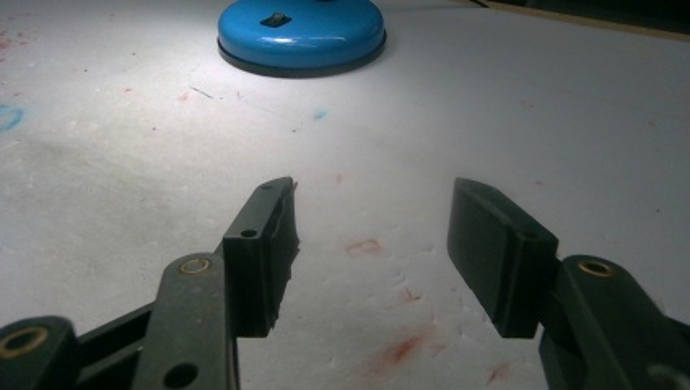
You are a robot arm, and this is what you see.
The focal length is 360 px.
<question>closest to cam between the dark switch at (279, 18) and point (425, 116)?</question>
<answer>It looks like point (425, 116) is nearer.</answer>
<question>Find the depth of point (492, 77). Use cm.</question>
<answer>I'd say 26.5 cm.</answer>
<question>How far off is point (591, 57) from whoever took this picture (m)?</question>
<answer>Around 0.291 m.</answer>
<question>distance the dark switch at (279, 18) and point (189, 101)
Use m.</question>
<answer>Roughly 0.098 m.</answer>
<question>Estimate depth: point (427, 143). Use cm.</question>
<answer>Approximately 20.5 cm.</answer>
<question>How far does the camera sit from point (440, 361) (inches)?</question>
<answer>It's roughly 4.6 in from the lens.</answer>
